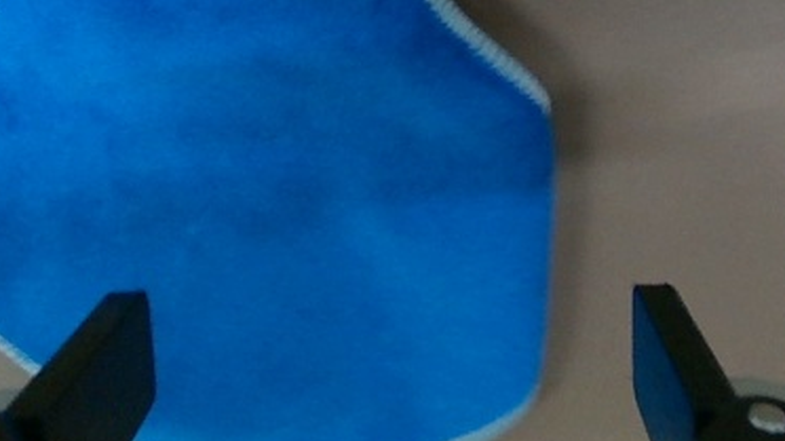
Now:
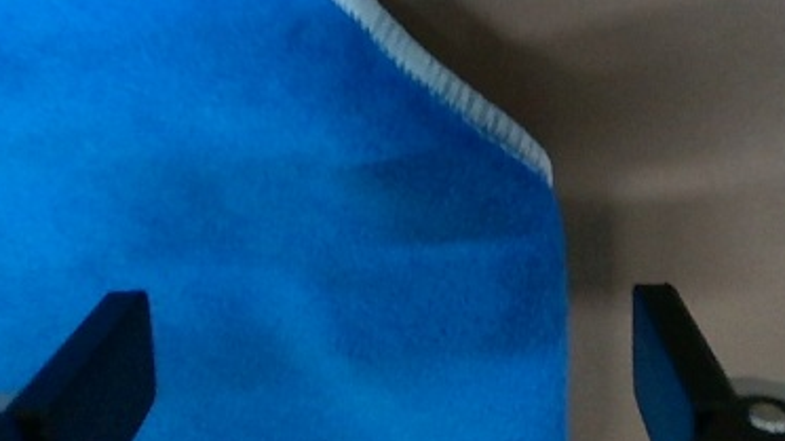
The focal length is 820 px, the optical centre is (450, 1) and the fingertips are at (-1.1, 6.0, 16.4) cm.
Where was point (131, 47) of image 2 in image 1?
[256, 6]
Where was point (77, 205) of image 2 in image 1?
[196, 121]
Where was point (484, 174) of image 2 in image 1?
[504, 103]
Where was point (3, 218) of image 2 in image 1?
[138, 129]
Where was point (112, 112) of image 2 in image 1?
[241, 53]
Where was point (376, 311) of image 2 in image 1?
[418, 201]
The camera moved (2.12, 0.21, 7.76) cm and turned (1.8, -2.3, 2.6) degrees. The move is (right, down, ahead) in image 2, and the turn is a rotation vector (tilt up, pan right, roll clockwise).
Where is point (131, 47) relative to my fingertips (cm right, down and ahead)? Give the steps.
Match in image 1: (256, 6)
Lens distortion: small
Corrected for the turn = (256, 6) rotated by (-1.8, 2.3, -2.6) degrees = (291, 40)
Parallax in x = 291 - 131 = 160 px
Pixels from centre = 291 - 450 = -159 px
Depth = (focal length · move right - pixels from centre · move ahead) / parallax = (820 · 2.12 - (-159) · 7.76) / 160 = (1738.4 - (-1233.84)) / 160 = 2972.24 / 160 = 18.6 cm
Right of the camera = (x - centre x) · depth / focal length = (131 - 450) · 18.6 / 820 = -7.2 cm
Down from the camera = (y - centre y) · depth / focal length = (47 - 1) · 18.6 / 820 = 1.0 cm
From the fingertips = (right, down, depth) - fingertips = (-7.2, 1.0, 18.6) - (-1.1, 6.0, 16.4) = (-6.1, -5.0, 2.2) cm
Between the fingers? no
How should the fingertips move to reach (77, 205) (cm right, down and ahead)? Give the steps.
Match in image 1: (196, 121)
Lens distortion: small
Corrected for the turn = (196, 121) rotated by (-1.8, 2.3, -2.6) degrees = (237, 157)
Parallax in x = 237 - 77 = 160 px
Pixels from centre = 237 - 450 = -213 px
Depth = (focal length · move right - pixels from centre · move ahead) / parallax = (820 · 2.12 - (-213) · 7.76) / 160 = (1738.4 - (-1652.88)) / 160 = 3391.28 / 160 = 21.2 cm
Right of the camera = (x - centre x) · depth / focal length = (77 - 450) · 21.2 / 820 = -9.6 cm
Down from the camera = (y - centre y) · depth / focal length = (205 - 1) · 21.2 / 820 = 5.3 cm
From the fingertips = (right, down, depth) - fingertips = (-9.6, 5.3, 21.2) - (-1.1, 6.0, 16.4) = (-8.5, -0.7, 4.8) cm
Between the fingers? no
